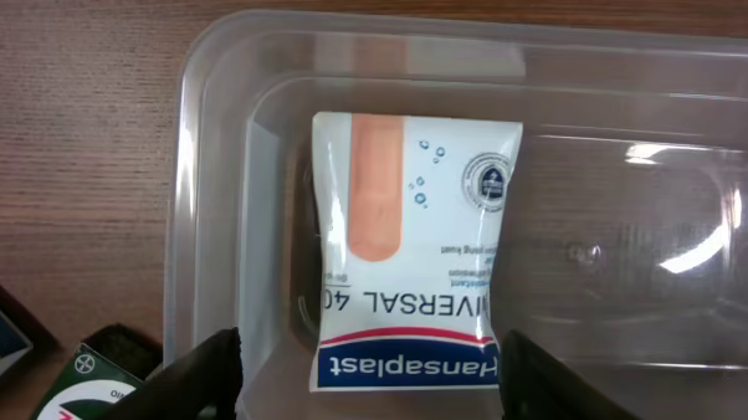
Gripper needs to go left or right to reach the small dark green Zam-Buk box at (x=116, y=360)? left
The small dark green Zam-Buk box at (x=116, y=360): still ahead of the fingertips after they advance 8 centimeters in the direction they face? no
